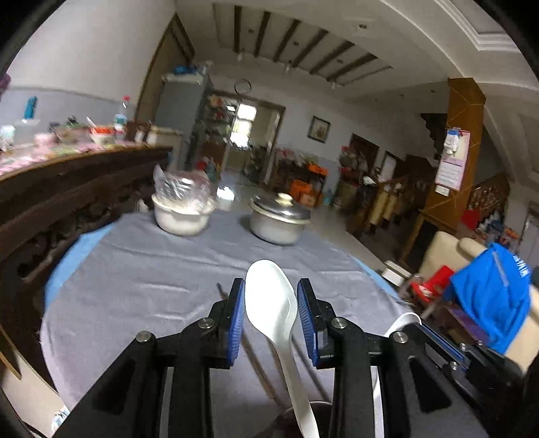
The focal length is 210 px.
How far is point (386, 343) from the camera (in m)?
0.063
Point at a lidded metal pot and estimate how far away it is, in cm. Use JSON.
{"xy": [278, 219], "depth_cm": 58.2}
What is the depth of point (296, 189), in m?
4.355
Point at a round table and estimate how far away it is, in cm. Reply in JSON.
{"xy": [141, 269], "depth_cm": 34.1}
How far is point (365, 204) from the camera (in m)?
3.144
